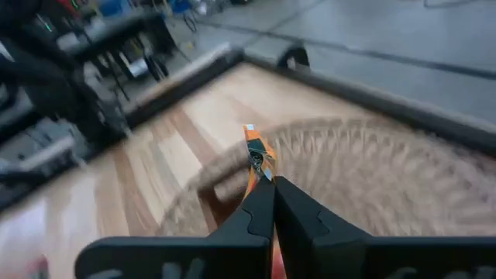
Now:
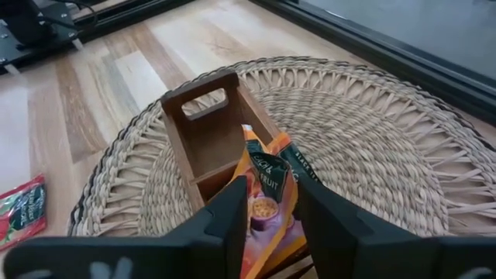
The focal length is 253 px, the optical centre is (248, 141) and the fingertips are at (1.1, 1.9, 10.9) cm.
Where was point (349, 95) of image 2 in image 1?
[366, 153]
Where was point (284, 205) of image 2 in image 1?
out of view
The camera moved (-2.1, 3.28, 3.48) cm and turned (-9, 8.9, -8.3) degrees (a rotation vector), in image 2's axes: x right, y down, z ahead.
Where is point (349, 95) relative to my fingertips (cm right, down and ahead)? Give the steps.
In image 1: (366, 153)
Lens distortion: small
With the camera's turn undone = (366, 153) rotated by (9, -8.9, 8.3) degrees = (321, 127)
Parallax in y = 127 - 95 = 32 px
Pixels from centre = 127 - 141 = -14 px
Depth = (focal length · move down - pixels from centre · move ahead) / parallax = (253 · 3.28 - (-14) · 3.48) / 32 = (829.84 - (-48.72)) / 32 = 878.56 / 32 = 27.5 cm
Right of the camera = (x - centre x) · depth / focal length = (349 - 248) · 27.5 / 253 = 11.0 cm
Down from the camera = (y - centre y) · depth / focal length = (95 - 141) · 27.5 / 253 = -5.0 cm
From the fingertips = (right, down, depth) - fingertips = (11.0, -5.0, 27.5) - (1.1, 1.9, 10.9) = (9.9, -6.9, 16.6) cm
Between the fingers? no
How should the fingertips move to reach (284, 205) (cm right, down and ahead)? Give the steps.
In image 1: out of view, so can't triangulate
Depth ≈ 12.1 cm
Right of the camera = (x - centre x) · depth / focal length = (284 - 248) · 12.1 / 253 = 1.7 cm
Down from the camera = (y - centre y) · depth / focal length = (205 - 141) · 12.1 / 253 = 3.1 cm
From the fingertips = (right, down, depth) - fingertips = (1.7, 3.1, 12.1) - (1.1, 1.9, 10.9) = (0.6, 1.2, 1.2) cm
Between the fingers? maybe
